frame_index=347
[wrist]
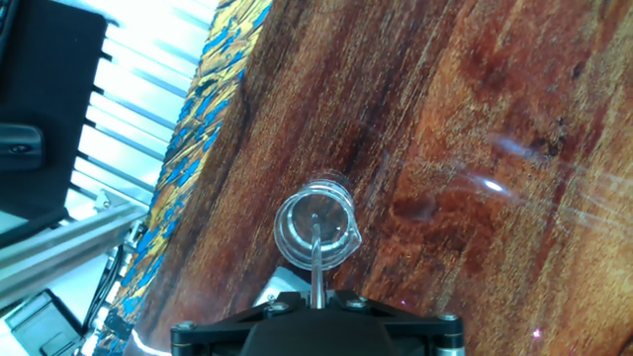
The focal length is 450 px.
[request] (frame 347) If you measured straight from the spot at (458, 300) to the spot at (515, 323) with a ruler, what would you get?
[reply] 7.3cm
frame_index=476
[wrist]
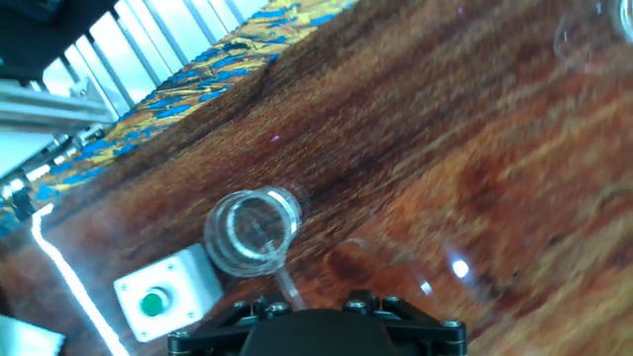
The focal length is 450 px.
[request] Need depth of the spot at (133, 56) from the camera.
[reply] 51.8cm
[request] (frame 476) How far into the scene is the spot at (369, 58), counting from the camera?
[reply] 49.7cm
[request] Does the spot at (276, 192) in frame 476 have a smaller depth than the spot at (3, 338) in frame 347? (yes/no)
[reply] yes
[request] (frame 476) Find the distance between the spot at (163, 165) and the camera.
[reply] 52.3cm
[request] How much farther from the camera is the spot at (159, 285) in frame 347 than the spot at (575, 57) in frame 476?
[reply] 7.4cm
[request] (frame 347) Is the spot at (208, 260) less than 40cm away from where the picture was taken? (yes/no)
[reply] no
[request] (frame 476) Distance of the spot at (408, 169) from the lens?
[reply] 50.2cm
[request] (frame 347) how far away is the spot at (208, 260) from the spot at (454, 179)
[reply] 30.9cm
